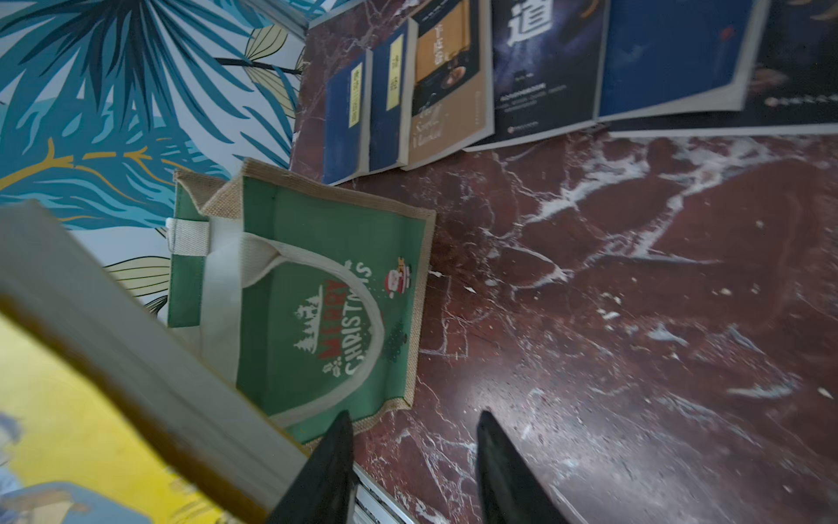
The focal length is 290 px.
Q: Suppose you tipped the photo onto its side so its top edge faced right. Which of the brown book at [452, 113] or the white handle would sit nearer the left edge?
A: the white handle
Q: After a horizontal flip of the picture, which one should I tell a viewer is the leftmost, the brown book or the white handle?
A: the brown book
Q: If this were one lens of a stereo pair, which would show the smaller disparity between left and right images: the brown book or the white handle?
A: the brown book
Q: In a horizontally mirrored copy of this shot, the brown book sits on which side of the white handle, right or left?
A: left
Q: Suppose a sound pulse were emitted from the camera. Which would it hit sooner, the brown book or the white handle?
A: the white handle
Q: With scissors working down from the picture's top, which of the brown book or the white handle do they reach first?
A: the brown book
